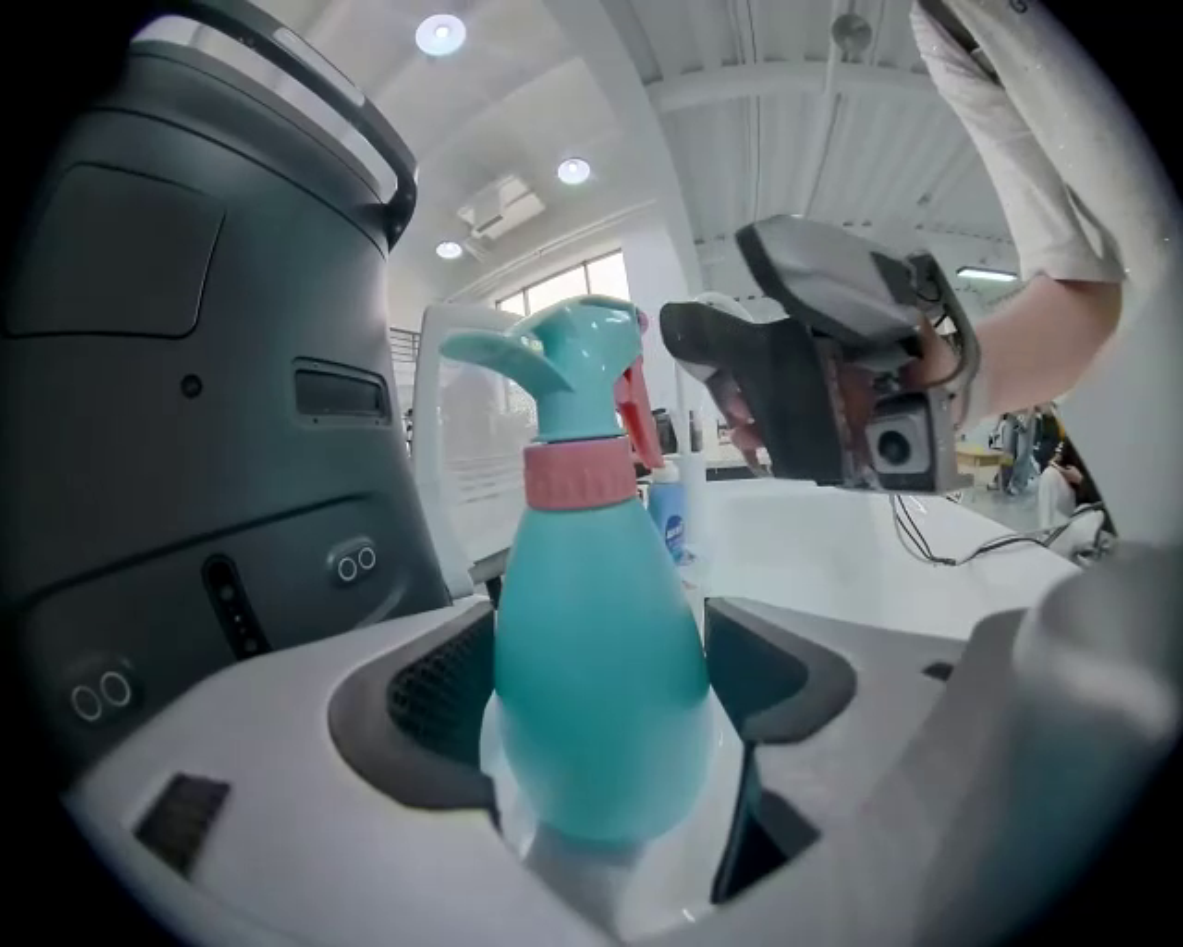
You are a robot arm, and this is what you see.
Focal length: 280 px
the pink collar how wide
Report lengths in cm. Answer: about 2.0 cm
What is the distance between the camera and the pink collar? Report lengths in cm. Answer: about 8.1 cm
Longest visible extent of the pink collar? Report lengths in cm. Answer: about 3.4 cm
